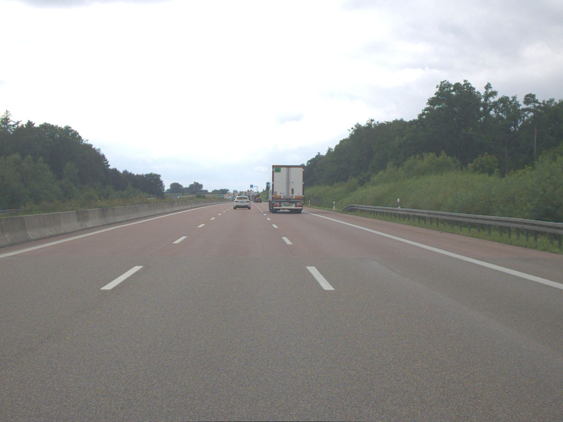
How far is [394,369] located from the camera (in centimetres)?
1047

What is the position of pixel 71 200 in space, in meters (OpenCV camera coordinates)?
(-8.35, -0.42, 47.77)

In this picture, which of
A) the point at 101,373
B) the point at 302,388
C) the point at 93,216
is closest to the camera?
the point at 302,388

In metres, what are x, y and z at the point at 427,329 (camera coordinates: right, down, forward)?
(1.65, 1.33, 13.67)

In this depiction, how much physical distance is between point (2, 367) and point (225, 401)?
2721 millimetres

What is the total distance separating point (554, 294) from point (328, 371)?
8.96m

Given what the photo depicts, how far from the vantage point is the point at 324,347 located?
1201cm

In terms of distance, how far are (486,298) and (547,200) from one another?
30.3 metres

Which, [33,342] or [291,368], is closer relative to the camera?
[291,368]

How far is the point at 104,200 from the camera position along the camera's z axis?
198 feet

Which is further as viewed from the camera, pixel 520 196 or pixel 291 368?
pixel 520 196

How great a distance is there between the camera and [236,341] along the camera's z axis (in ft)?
40.8

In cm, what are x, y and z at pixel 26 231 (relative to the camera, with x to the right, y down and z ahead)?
(-770, 61, 3638)

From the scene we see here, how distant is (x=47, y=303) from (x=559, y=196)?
33.4 metres

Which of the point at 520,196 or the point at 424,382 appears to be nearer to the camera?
the point at 424,382

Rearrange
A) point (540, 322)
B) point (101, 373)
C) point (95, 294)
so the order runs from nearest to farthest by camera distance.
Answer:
1. point (101, 373)
2. point (540, 322)
3. point (95, 294)

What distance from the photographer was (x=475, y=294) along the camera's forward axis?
61.1 ft

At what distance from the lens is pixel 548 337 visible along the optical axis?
13.0 m

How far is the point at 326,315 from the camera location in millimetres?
15145

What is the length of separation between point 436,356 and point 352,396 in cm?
248

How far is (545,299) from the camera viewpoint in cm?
1723

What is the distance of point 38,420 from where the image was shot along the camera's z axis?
820 centimetres

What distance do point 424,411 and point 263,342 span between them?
401 centimetres
